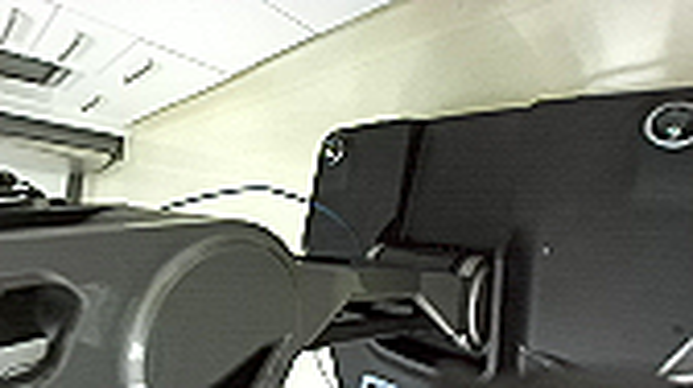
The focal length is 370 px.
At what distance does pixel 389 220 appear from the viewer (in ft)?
2.172

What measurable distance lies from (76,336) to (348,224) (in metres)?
0.561

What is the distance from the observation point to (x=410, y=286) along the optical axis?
0.401 meters

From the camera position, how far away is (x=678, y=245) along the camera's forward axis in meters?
0.412

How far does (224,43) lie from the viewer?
1.198 meters

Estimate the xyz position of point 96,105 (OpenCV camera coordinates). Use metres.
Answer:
(-1.225, -0.436, 1.833)

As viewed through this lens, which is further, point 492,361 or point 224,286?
point 492,361

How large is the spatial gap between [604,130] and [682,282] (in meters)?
0.194

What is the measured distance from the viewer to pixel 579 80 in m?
0.745

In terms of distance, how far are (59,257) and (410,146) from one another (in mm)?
578

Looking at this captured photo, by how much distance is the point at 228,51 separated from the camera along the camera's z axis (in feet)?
4.086

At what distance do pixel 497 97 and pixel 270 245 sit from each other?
75.7 centimetres

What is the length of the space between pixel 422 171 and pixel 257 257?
1.628 feet

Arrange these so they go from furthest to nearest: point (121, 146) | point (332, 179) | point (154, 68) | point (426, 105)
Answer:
point (121, 146) → point (154, 68) → point (426, 105) → point (332, 179)

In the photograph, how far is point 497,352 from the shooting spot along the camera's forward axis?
471 mm

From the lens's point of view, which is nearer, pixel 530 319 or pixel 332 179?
pixel 530 319

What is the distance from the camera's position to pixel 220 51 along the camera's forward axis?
1248 millimetres

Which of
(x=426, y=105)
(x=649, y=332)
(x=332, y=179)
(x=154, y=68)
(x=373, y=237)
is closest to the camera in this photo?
(x=649, y=332)

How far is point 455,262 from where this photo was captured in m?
0.487

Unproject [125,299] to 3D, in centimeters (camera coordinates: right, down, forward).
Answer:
(-11.2, 5.4, 19.0)

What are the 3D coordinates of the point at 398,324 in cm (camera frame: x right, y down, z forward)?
(6.2, 15.6, 44.4)

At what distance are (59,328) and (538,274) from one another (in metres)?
0.489
